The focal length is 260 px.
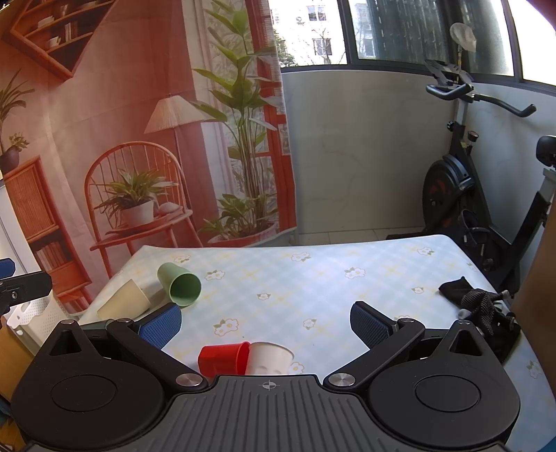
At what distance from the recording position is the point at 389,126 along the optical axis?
1211 millimetres

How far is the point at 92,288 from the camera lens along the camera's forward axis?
2.991 feet

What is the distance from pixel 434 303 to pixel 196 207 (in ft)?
2.99

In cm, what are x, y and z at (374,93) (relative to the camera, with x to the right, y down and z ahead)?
(56.7, -79.2, 112.7)

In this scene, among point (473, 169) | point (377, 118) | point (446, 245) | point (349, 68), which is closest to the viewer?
point (446, 245)

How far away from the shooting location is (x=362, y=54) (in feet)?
3.64

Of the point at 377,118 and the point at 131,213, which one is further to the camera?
the point at 377,118

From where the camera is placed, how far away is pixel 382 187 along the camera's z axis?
4.588 feet

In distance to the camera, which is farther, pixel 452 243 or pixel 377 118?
pixel 377 118

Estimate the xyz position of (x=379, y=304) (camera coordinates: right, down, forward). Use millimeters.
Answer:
(201, 109, 423)

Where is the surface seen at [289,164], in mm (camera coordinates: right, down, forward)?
(100, -353, 1139)

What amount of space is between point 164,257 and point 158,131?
0.49 meters

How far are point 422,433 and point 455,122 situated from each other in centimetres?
127.3

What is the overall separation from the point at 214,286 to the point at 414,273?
0.42 m

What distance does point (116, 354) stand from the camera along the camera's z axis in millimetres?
77

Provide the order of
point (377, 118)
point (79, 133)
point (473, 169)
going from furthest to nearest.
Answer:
1. point (377, 118)
2. point (473, 169)
3. point (79, 133)

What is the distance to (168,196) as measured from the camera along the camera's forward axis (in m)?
0.95

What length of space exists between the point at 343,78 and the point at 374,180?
1.985 ft

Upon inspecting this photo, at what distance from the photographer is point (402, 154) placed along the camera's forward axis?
1278mm

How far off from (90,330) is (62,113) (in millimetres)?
977

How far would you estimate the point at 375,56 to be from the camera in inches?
43.64

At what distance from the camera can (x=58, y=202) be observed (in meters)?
0.72

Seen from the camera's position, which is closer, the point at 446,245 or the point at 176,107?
the point at 446,245
